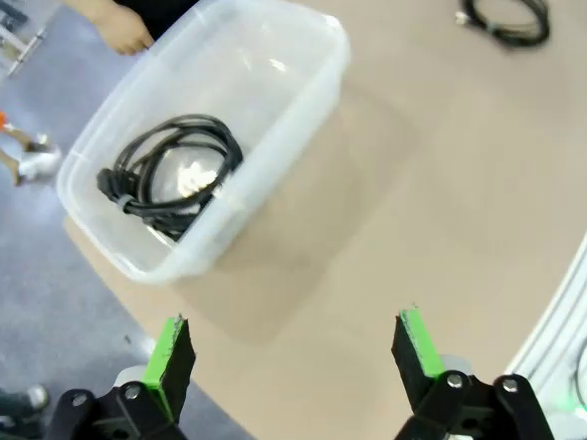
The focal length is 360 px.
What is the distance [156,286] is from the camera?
0.43m

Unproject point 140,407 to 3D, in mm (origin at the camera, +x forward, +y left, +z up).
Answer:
(84, 42, -51)

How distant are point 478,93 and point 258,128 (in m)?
0.29

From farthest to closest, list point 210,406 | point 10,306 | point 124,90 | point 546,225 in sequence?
point 10,306, point 210,406, point 124,90, point 546,225

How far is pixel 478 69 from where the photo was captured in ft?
1.36

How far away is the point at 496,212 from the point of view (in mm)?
369

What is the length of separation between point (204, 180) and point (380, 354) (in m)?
0.29

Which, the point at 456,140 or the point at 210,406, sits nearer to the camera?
the point at 456,140

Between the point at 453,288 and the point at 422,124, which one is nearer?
the point at 453,288

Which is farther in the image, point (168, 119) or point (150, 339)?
point (150, 339)

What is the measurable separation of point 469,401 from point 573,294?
53.7cm

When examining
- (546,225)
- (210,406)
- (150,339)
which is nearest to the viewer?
(546,225)

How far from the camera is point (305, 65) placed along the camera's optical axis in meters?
0.43

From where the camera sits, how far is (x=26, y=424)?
129.3 centimetres

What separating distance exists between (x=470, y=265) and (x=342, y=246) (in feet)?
0.47

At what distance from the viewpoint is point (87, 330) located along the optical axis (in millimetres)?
1442

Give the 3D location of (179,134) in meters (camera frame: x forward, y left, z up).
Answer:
(0.440, 0.145, 0.110)

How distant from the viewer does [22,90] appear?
80.04 inches

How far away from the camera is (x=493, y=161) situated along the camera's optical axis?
383 mm

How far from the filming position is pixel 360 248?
392mm

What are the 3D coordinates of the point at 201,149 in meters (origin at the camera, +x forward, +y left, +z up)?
(0.451, 0.118, 0.091)

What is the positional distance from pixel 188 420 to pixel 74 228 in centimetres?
108.6
